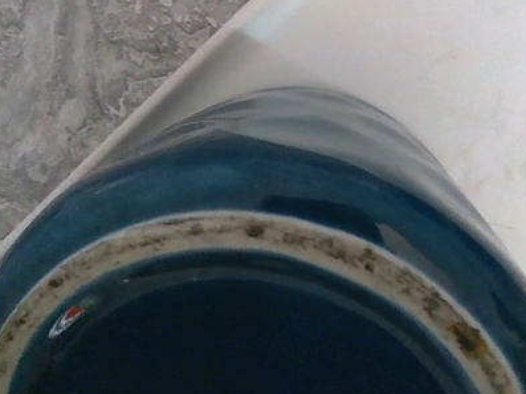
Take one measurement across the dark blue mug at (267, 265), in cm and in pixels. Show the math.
Physical span ≈ 6.4 cm
Edge pixels: (0, 265), (513, 265)
Span in the image = 513 − 0 = 513 px
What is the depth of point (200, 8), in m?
0.145
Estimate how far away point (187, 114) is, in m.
0.145
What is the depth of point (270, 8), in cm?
13.6
